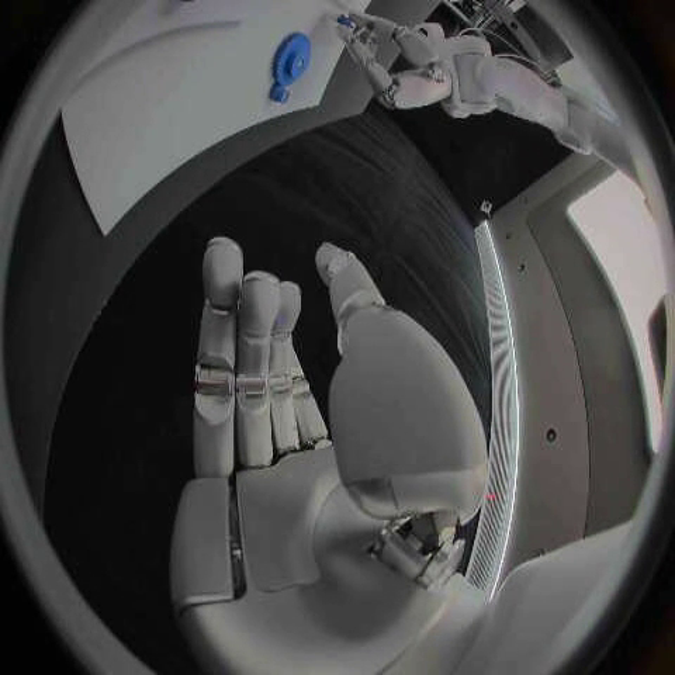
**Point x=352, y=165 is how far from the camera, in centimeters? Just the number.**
102.3

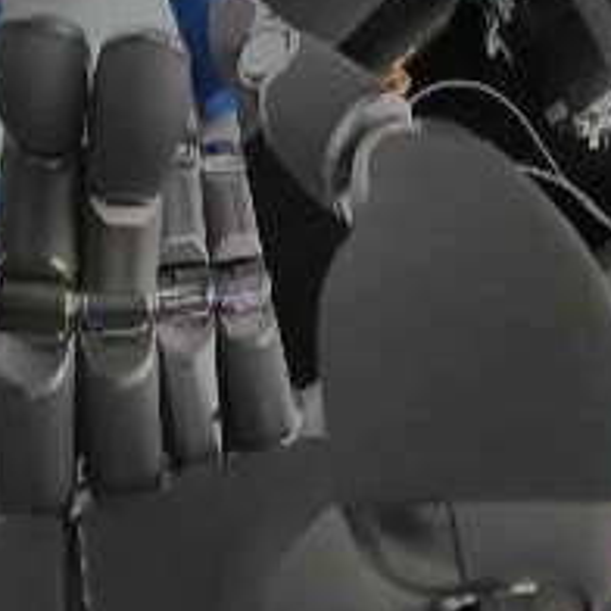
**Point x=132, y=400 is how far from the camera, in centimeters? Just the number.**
8.1

